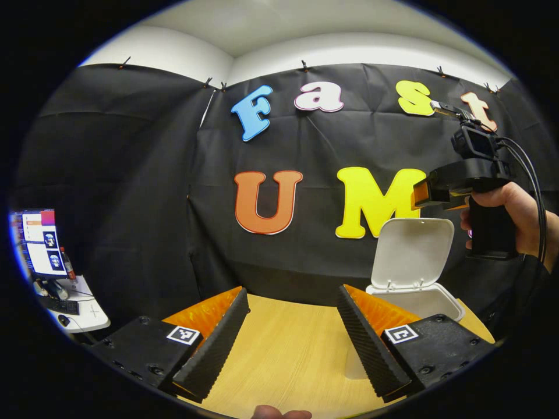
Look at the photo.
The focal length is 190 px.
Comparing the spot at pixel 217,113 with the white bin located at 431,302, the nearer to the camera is the white bin located at 431,302.
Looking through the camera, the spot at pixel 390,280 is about 0.332 m away.
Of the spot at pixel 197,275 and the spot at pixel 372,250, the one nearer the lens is the spot at pixel 372,250.
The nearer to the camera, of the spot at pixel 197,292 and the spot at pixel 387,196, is the spot at pixel 387,196.
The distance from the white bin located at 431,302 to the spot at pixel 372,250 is 0.321 m.
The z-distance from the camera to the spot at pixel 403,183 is 0.550 m.
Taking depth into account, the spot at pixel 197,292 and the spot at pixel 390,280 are 0.831 m apart.
